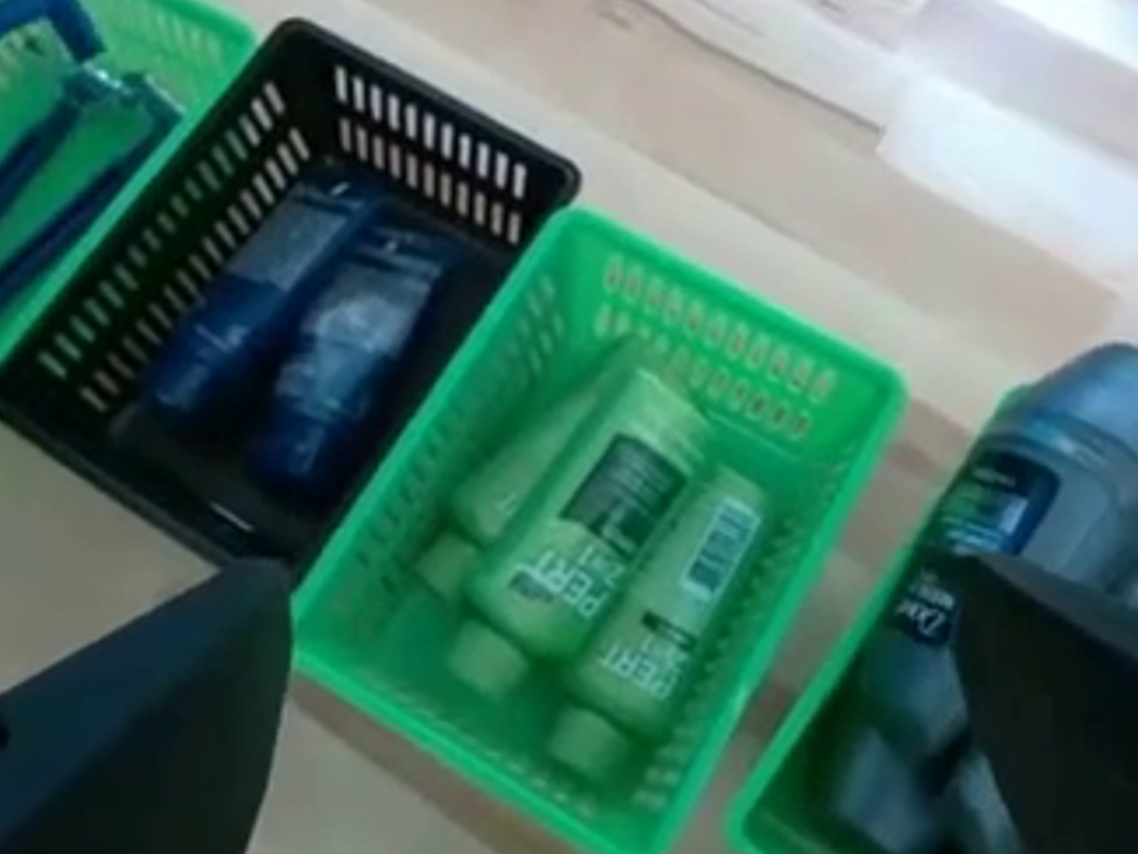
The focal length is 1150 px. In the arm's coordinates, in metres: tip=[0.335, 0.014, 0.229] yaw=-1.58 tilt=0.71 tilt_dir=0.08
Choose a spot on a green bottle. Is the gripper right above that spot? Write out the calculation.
Green bottle: at (642, 656)
Going straight down, the gripper lands at: (638, 763)
Gap right in the image: about 0.002 m
Gap up in the image: about 0.029 m
Image right, in the arm's axes = (cos(yaw), sin(yaw)) = (cos(-1.58), sin(-1.58)) = (-0.009, -1.000)
Image up, in the arm's axes = (-sin(yaw), cos(yaw)) = (1.000, -0.009)
Move = gap right * image right + gap up * image up = 0.002 * (-0.009, -1.000) + 0.029 * (1.000, -0.009) = (0.029, -0.002) m
New position = tip + move = (0.335, 0.014) + (0.029, -0.002) = (0.364, 0.012) m
Distance to move = sqrt(0.029^2 + (-0.002)^2) = 0.029 m
Lined up (within 0.02 m)? 0.029 >= 0.02, so no
